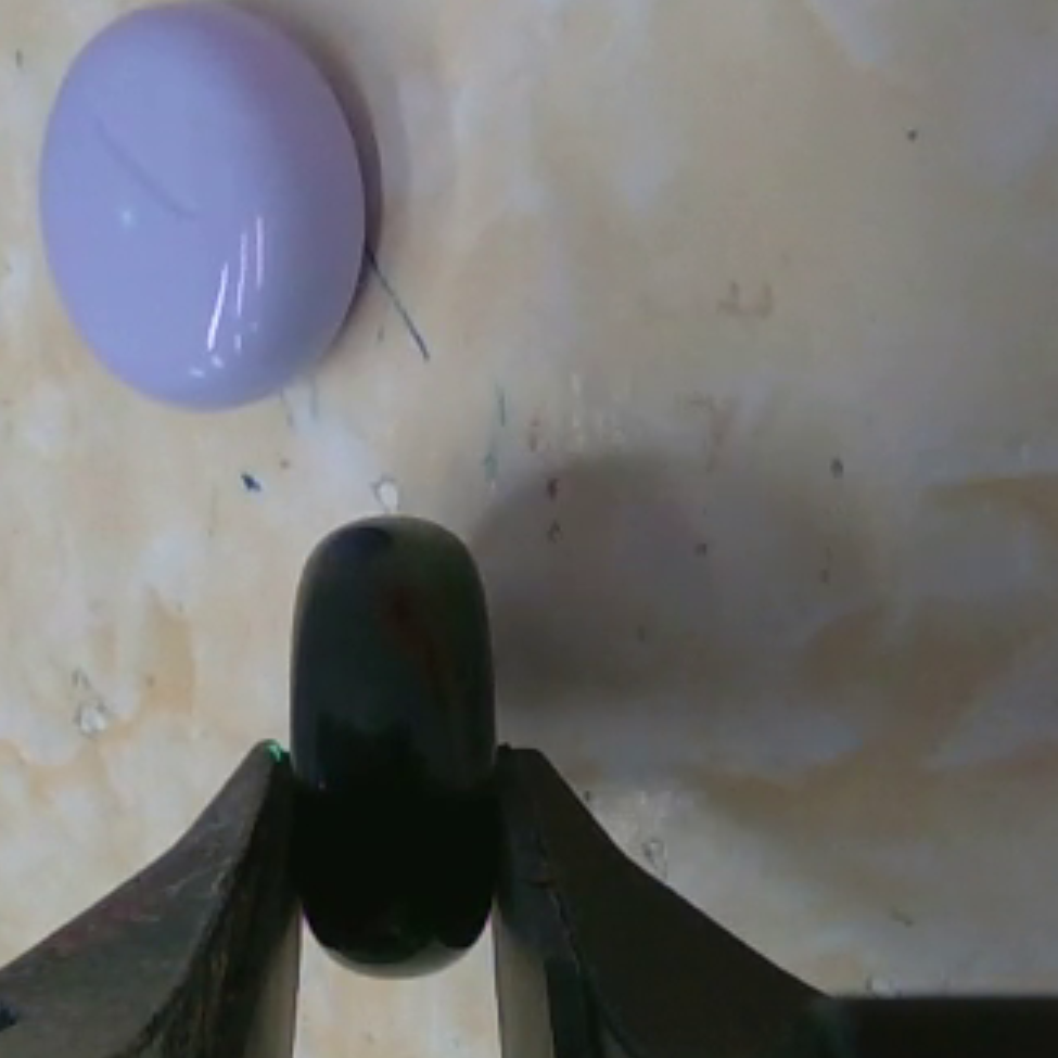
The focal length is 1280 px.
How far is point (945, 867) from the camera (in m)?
0.13
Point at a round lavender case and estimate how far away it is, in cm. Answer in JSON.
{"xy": [203, 206], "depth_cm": 14.6}
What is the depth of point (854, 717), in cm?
13.4
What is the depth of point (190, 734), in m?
0.20
